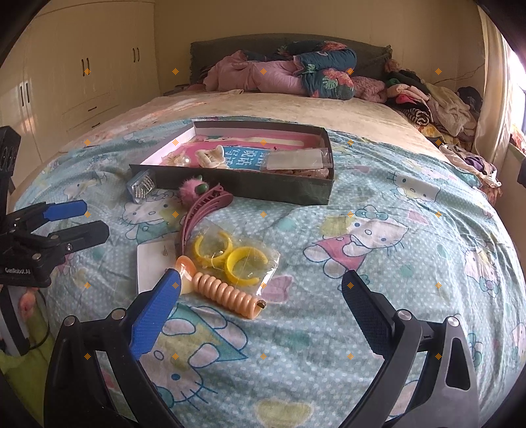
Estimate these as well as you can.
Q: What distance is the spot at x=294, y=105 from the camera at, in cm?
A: I'd estimate 75.3 cm.
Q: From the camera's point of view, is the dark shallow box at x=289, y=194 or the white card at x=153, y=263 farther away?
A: The dark shallow box, it's more distant.
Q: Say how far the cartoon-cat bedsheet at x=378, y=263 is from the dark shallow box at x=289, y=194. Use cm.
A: Straight line: 12.7 cm.
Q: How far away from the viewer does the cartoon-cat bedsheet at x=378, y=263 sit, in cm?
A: Maybe 16.1 cm.
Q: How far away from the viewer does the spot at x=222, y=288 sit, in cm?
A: Its depth is about 14.6 cm.
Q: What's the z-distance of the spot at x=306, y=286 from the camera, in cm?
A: 15.8 cm from the camera.
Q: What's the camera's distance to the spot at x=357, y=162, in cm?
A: Approximately 33.1 cm.
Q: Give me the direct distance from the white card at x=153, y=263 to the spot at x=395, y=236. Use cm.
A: Looks like 24.5 cm.
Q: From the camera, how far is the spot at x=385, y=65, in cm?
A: About 121.6 cm from the camera.
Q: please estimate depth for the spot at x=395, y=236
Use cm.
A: Maybe 18.3 cm.
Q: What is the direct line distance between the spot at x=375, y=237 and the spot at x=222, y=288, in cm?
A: My estimate is 15.5 cm.
